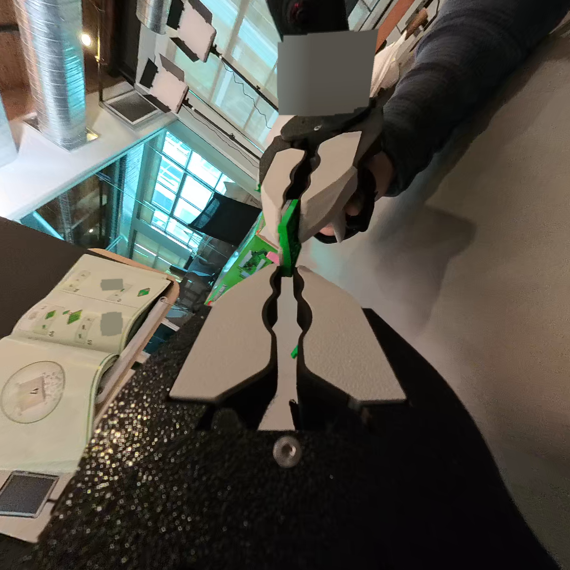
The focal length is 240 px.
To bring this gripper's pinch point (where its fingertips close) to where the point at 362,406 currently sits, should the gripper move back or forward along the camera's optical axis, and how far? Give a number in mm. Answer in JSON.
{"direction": "back", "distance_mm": 82}

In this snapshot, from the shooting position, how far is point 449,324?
0.479 ft

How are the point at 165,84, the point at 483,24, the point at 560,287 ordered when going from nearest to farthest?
the point at 560,287, the point at 483,24, the point at 165,84

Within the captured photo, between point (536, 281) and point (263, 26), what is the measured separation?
4.599 metres

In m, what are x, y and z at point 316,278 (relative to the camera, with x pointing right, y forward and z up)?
(0.015, 0.112, 0.003)

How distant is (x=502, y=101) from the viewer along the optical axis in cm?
21.7

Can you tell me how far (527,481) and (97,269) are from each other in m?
0.656

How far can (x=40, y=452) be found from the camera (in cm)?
33.3

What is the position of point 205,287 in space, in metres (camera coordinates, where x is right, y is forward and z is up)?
(-1.255, 3.766, -0.044)

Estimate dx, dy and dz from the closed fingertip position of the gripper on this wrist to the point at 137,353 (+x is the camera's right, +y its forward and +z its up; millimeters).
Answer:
(-277, 306, -138)

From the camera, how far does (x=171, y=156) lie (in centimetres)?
481.3

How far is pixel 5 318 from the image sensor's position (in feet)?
1.347

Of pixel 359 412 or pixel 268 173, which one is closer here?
pixel 359 412

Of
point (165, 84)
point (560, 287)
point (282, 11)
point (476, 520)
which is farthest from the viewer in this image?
point (165, 84)

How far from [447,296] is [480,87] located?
0.207 metres

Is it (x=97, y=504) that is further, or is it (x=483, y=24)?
(x=483, y=24)

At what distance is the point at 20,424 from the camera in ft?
1.103

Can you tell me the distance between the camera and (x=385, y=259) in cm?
23.3

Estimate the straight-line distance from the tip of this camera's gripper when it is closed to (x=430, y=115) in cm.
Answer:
20.8

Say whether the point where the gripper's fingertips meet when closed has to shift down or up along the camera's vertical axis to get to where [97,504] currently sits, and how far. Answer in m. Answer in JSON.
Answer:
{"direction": "down", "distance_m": 0.049}

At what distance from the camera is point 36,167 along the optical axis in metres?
2.431

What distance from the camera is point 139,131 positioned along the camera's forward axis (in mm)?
3403

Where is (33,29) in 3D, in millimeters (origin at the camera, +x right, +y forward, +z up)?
(-1979, 1881, 2007)

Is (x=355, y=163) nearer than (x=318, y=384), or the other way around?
(x=318, y=384)

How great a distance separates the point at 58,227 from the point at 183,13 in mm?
3911

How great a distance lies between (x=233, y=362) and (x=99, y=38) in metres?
4.343

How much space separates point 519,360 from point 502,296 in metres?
0.036
